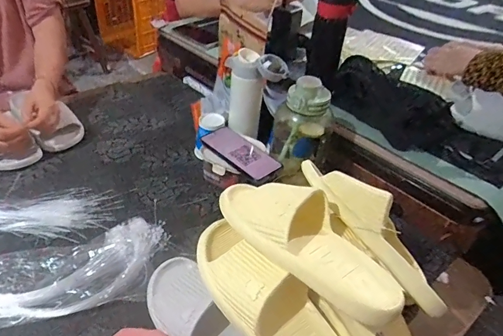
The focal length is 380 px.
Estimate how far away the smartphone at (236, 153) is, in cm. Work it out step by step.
Edges: (211, 132), (271, 174)
Physical span across the line of sight ≈ 13.9 cm
Span in the image = sqrt((271 - 211)^2 + (174 - 132)^2) = 73 px
Depth = focal length * physical span / span in the image = 380 * 13.9 / 73 = 72.4 cm
